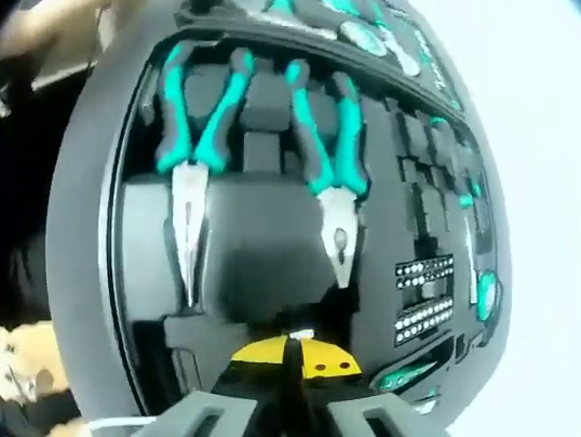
> Find the distance between pixel column 406, row 123 and the camera. Roughly is fine.
17 cm
> is the camera less than 28 cm away from pixel column 357, row 255
yes
> For this image, determine the depth of pixel column 295, row 128. Roughly is fine.
13 cm
> Depth check: which is nearer the camera, pixel column 220, row 127 or pixel column 459, row 333?
pixel column 220, row 127
> Does the gap between the lens and pixel column 145, row 110 exceed 20 cm?
no
